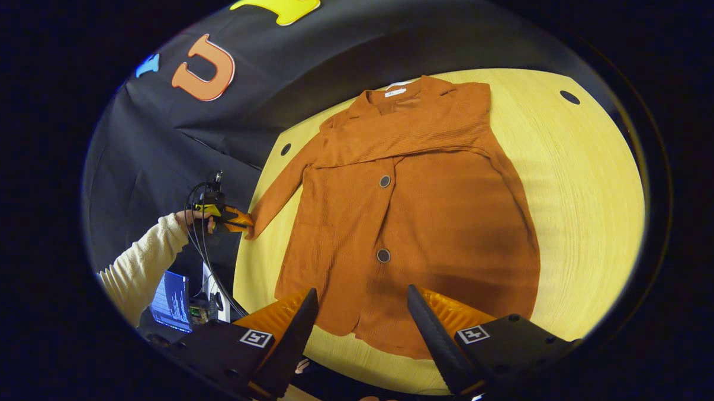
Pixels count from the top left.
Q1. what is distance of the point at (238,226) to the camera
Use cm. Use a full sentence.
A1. The distance between the lens and the point at (238,226) is 48.4 centimeters.

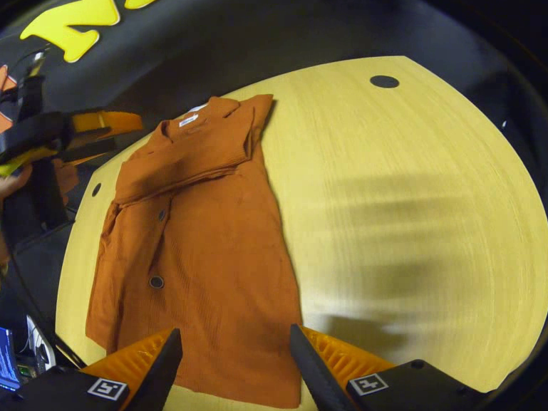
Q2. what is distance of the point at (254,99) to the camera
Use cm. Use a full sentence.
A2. The distance between the lens and the point at (254,99) is 39.5 centimeters.

